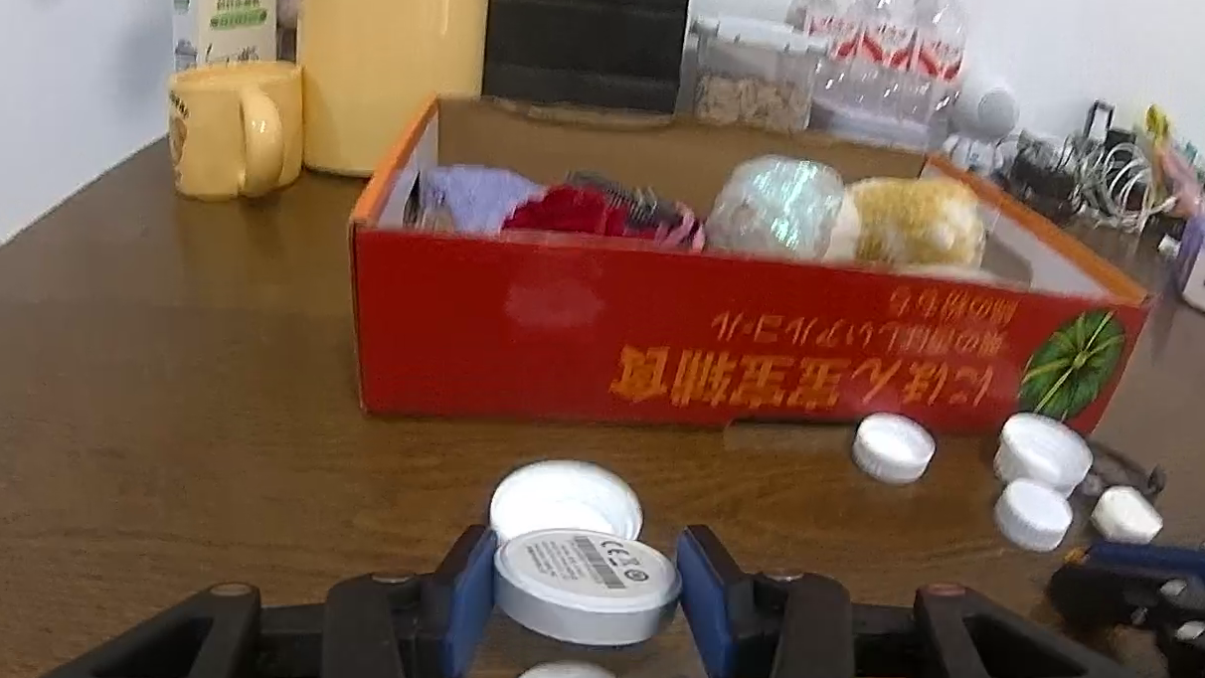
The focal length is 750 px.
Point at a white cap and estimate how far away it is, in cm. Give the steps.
Pixel: (563, 500)
Opposite edges: (490, 504), (637, 497)
Apparent size = sqrt((637 - 490)**2 + (504 - 497)**2) = 147 px
Real size ~ 4.2 cm
Depth = focal length * real size / apparent size = 750 * 4.2 / 147 = 21.4 cm
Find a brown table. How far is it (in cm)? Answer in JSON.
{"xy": [98, 394], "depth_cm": 24.6}
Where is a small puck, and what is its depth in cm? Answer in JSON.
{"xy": [586, 585], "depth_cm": 12.7}
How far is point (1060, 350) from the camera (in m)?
0.265
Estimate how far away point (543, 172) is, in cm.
44.1
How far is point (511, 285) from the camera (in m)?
0.231
